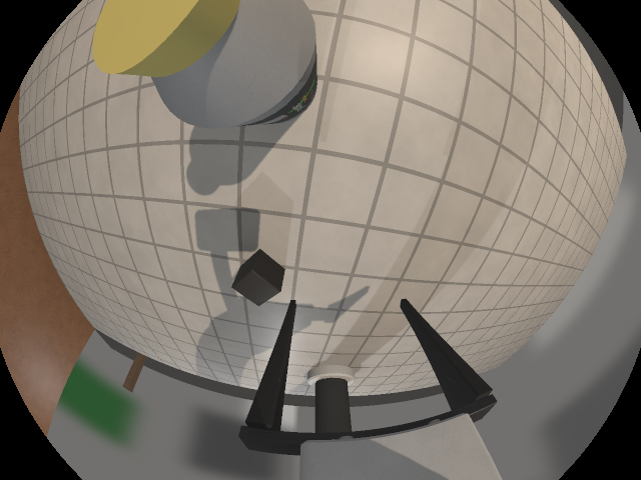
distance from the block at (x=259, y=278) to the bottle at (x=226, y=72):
155mm
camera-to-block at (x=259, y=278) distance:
169mm
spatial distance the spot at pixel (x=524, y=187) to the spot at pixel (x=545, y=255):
182mm
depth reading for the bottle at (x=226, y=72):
35mm
